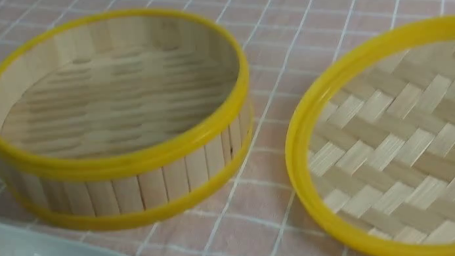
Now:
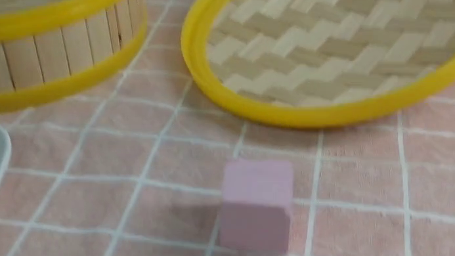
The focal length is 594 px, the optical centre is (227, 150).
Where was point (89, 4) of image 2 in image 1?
[206, 135]
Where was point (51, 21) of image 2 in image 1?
[175, 156]
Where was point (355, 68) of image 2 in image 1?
[451, 195]
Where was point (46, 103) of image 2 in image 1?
[169, 216]
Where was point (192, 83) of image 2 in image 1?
[295, 197]
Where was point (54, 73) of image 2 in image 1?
[176, 193]
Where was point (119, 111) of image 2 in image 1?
[232, 228]
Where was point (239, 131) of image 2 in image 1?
out of view
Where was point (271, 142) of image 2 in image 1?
out of view
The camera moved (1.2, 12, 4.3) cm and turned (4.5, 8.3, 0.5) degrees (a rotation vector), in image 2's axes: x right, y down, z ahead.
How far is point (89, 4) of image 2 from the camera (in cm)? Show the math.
In image 1: (206, 135)
Lens distortion: small
Without the rotation = (206, 135) rotated by (-4.5, -8.3, -0.5) degrees = (119, 182)
Disparity in y = 182 − 4 = 178 px
Pixels from centre = 182 − 150 = 32 px
Depth = (focal length × move down − pixels from centre × move ahead) / disparity = (594 × 12 − 32 × 4.3) / 178 = (7128 − 137.6) / 178 = 6990.4 / 178 = 39.3 cm
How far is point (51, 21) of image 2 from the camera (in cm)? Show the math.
In image 1: (175, 156)
Lens distortion: small
Without the rotation = (175, 156) rotated by (-4.5, -8.3, -0.5) degrees = (86, 204)
Disparity in y = 204 − 21 = 183 px
Pixels from centre = 204 − 150 = 54 px
Depth = (focal length × move down − pixels from centre × move ahead) / disparity = (594 × 12 − 54 × 4.3) / 183 = (7128 − 232.2) / 183 = 6895.8 / 183 = 37.7 cm
